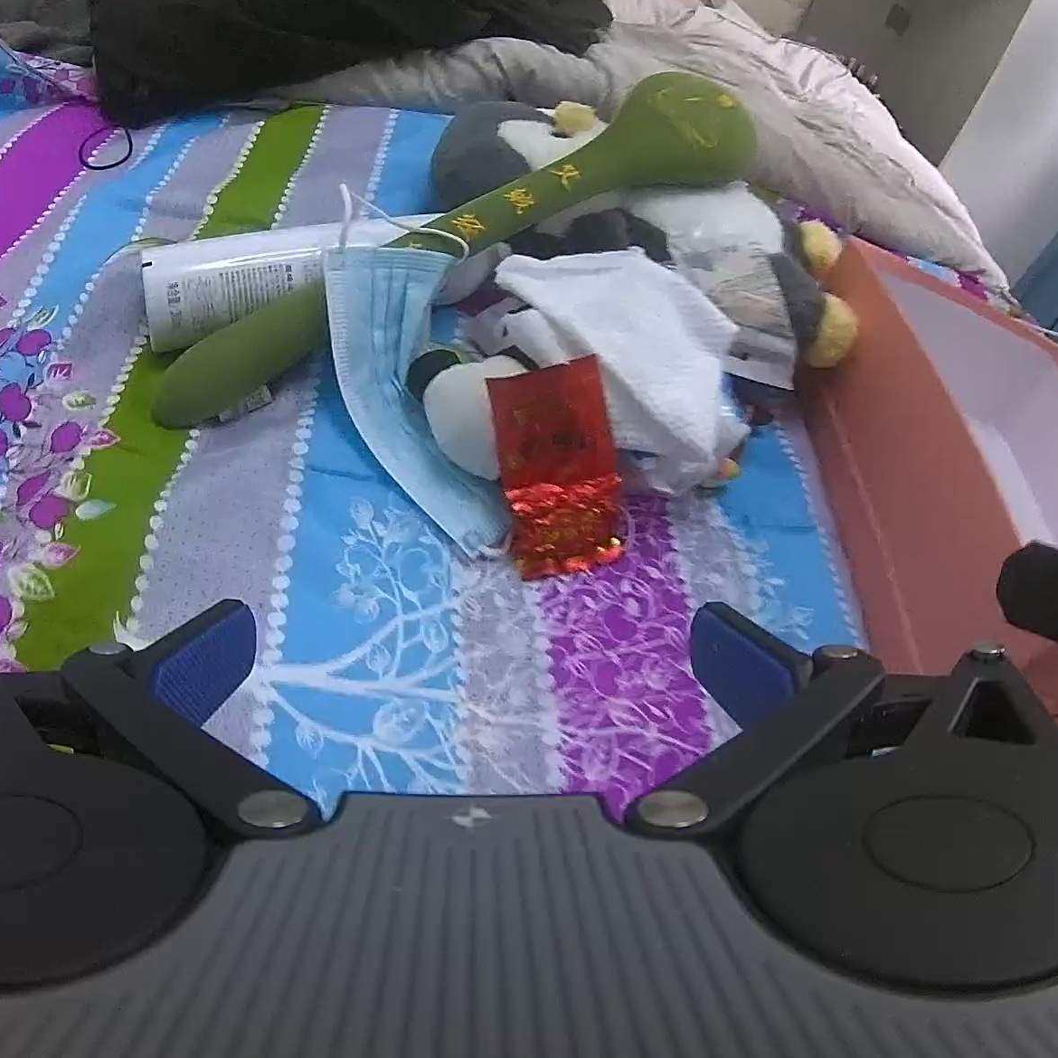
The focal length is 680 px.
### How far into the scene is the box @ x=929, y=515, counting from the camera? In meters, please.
0.314 m.

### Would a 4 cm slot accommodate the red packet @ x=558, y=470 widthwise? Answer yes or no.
No.

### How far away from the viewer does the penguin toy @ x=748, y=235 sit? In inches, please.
15.8 in.

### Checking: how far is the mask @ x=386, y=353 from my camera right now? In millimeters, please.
357 mm.

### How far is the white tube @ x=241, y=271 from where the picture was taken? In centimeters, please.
33.7 cm.

